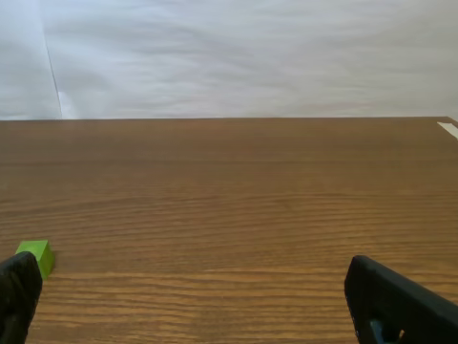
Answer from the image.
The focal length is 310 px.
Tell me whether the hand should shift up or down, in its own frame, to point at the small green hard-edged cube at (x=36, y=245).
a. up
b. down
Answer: b
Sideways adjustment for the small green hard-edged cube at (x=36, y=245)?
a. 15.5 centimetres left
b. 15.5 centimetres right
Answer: a
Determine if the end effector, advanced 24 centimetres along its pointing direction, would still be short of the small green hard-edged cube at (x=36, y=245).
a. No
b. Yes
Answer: a
